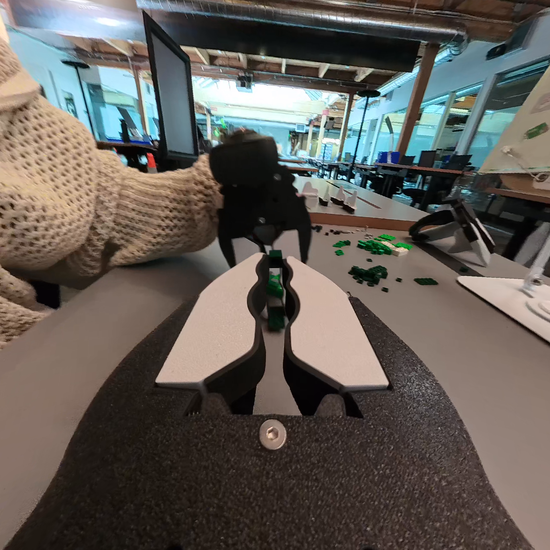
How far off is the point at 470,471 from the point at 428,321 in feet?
0.905

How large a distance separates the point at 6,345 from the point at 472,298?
542mm

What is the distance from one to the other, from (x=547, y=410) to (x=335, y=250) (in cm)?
34.2

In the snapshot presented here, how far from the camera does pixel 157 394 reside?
0.060 m

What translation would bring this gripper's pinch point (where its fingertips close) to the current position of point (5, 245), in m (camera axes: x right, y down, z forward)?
(-0.254, -0.019, 0.074)

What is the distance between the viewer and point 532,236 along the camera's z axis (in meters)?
1.827

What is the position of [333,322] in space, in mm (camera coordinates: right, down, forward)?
(21, 17, 83)

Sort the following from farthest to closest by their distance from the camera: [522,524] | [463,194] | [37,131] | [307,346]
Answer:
[463,194], [37,131], [522,524], [307,346]

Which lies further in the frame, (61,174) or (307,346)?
(61,174)

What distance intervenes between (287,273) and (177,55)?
925 millimetres

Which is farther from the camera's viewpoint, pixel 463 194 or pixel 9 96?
pixel 463 194

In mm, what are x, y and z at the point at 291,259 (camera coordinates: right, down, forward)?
(9, -8, 118)

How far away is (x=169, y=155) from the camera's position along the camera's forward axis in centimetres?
66.8

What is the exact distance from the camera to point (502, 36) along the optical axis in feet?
12.723

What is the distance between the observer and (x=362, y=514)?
4.0 centimetres

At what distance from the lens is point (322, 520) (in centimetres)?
3.9

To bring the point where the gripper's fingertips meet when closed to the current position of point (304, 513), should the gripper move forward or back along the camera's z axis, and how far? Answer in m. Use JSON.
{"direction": "back", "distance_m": 0.104}

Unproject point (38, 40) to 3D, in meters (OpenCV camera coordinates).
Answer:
(-4.918, -4.883, 4.799)

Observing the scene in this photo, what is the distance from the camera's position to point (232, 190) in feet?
0.725

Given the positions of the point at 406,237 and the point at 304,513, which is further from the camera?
the point at 406,237

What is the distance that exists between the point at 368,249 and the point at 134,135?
456.8 cm

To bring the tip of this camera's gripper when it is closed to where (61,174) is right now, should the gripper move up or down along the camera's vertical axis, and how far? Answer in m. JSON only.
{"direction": "up", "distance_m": 0.100}

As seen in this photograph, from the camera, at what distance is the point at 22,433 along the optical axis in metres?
0.141

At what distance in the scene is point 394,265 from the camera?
16.81 inches

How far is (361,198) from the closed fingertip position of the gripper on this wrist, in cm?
95.5

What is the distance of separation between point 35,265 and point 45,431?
19.6 cm

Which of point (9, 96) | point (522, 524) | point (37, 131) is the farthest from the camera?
point (37, 131)
